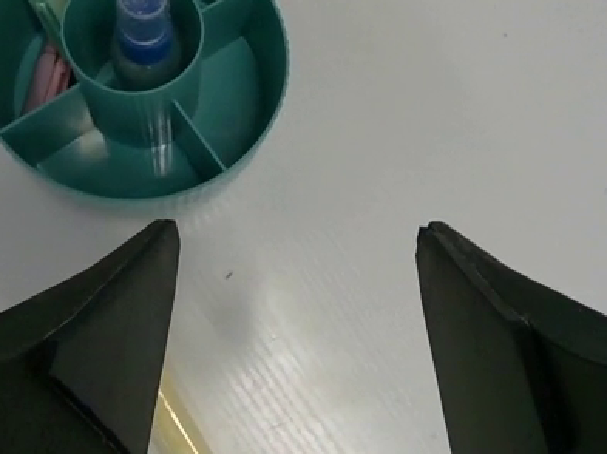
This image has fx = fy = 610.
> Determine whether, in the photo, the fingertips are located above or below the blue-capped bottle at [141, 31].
In the photo, the fingertips are below the blue-capped bottle at [141, 31].
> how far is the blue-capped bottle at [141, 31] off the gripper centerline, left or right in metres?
0.061 m left to line up with the blue-capped bottle at [141, 31].
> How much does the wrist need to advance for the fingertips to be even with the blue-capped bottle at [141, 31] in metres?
0.108 m from the fingertips.
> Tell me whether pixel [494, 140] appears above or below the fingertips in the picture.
Pixel [494, 140] appears above the fingertips in the picture.
